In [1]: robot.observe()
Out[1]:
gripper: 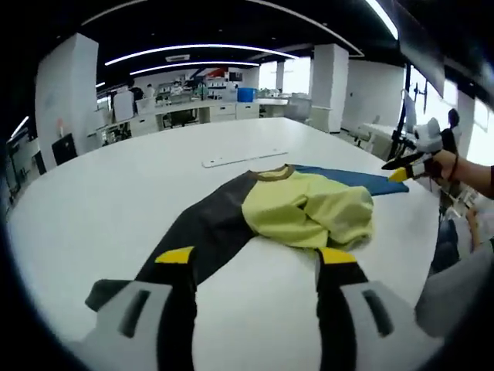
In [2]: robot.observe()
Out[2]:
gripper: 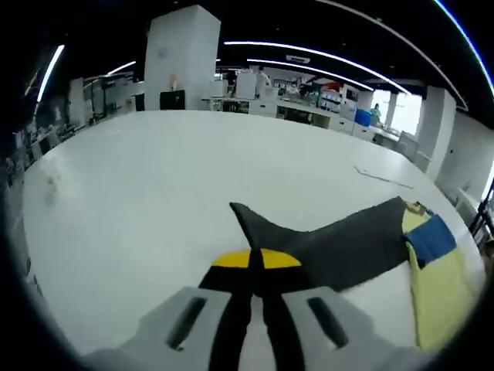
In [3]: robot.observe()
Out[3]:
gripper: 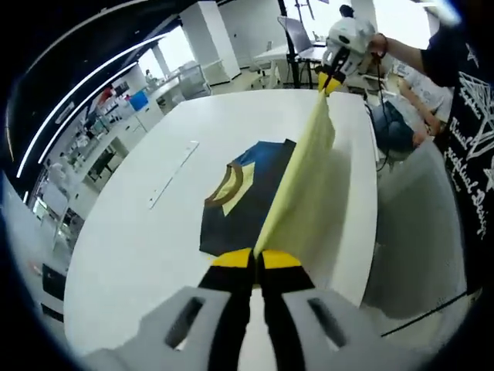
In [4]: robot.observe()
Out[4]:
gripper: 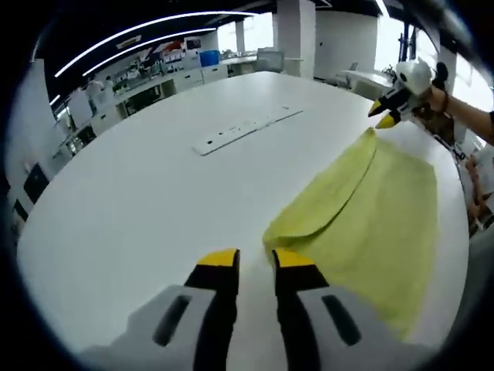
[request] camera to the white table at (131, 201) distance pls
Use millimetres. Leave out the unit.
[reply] 216
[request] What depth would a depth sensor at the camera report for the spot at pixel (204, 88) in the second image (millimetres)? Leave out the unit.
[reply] 2320
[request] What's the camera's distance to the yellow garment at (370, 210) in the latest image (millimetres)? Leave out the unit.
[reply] 177
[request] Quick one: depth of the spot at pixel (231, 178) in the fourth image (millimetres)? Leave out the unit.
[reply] 238
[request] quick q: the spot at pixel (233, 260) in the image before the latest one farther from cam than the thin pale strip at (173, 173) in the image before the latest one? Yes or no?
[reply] no
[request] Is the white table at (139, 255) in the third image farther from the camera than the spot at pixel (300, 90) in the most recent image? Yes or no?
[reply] no
